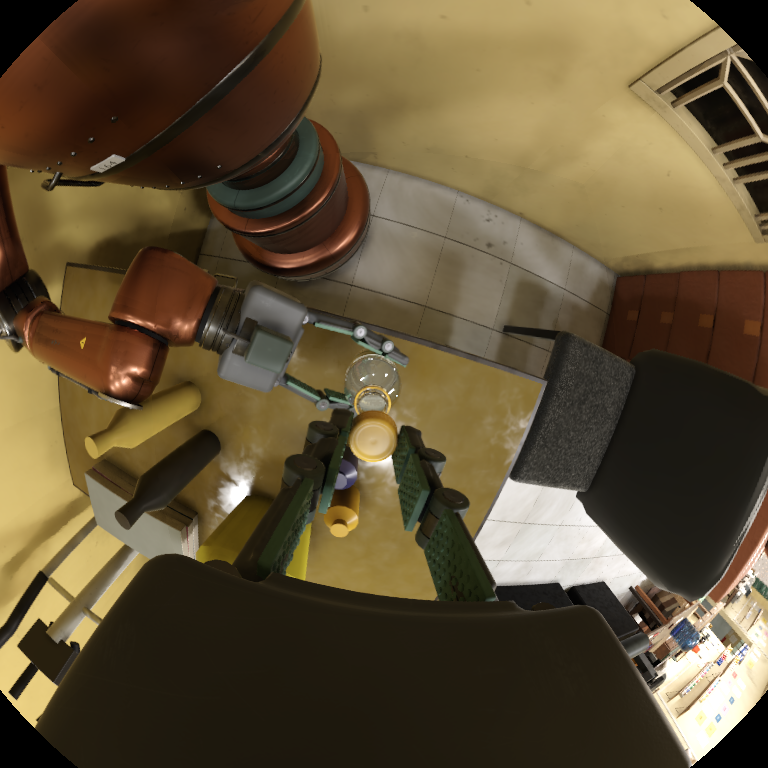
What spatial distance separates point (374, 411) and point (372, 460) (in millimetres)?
31

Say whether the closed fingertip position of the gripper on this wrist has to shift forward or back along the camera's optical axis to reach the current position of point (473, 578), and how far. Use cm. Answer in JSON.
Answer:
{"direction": "back", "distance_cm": 9.5}

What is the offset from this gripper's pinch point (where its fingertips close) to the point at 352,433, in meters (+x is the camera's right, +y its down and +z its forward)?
(-0.013, -0.008, 0.009)

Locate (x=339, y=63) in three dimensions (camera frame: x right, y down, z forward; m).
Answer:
(-0.110, -0.794, 0.415)

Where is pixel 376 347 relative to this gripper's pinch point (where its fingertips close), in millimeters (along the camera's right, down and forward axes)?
(-2, -78, 163)

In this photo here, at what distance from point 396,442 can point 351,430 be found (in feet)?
0.093

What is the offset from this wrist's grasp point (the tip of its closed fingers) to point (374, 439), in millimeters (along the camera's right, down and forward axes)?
(1, -4, 10)

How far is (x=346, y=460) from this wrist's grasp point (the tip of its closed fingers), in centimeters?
28.3

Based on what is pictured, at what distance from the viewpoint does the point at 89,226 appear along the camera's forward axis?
42.3 centimetres

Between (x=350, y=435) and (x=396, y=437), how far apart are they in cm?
2.8

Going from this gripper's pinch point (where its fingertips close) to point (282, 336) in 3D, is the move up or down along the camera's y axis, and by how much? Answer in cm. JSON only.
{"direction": "up", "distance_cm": 7.9}

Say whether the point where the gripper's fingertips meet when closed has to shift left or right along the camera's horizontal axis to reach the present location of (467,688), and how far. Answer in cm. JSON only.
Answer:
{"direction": "right", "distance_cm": 1.8}

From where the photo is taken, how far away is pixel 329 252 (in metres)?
0.892

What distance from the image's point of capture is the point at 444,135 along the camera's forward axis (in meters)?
0.670

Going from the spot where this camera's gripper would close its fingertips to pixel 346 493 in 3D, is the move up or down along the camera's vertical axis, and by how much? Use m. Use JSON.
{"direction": "down", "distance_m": 0.143}

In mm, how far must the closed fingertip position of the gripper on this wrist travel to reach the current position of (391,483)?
362

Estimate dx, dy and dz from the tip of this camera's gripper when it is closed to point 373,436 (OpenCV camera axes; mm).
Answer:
(0, -6, 10)

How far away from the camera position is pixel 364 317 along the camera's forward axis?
3.714 feet

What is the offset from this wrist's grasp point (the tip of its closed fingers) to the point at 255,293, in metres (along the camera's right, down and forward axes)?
(-0.105, -0.115, 0.065)

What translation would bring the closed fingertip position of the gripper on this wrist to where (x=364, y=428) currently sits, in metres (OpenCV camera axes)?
(-0.005, -0.011, 0.009)
